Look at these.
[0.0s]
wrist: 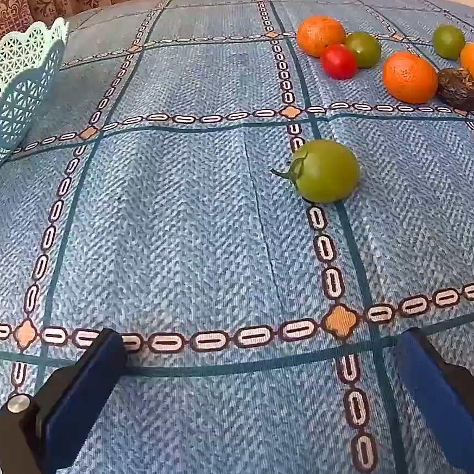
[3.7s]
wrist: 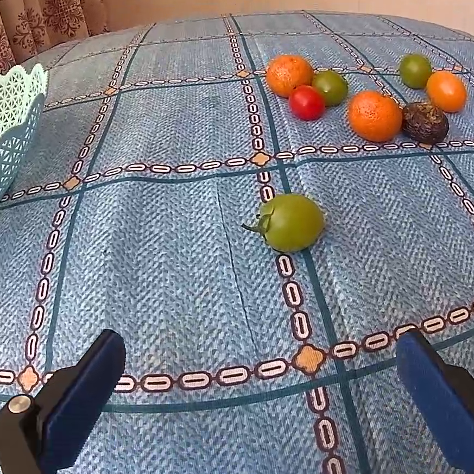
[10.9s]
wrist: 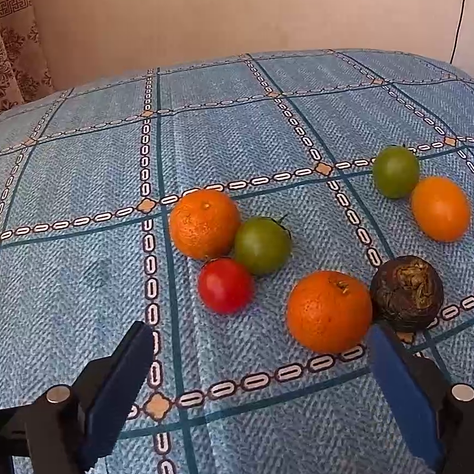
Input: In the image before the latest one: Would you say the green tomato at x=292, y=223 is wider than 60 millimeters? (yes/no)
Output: No
